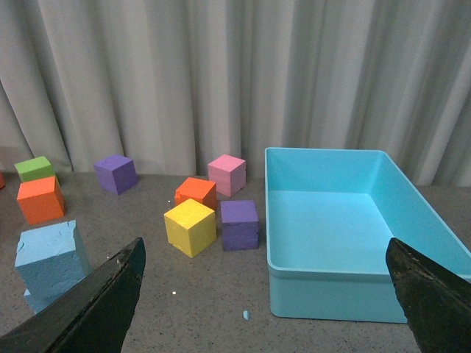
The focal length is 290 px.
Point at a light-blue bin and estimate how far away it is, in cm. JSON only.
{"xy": [339, 202], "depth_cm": 60.9}
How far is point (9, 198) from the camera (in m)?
0.635
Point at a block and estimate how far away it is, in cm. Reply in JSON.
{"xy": [190, 222], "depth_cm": 45.6}
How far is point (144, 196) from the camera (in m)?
0.636
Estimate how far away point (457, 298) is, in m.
0.071
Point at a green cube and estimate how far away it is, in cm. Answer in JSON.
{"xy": [37, 168], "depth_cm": 62.6}
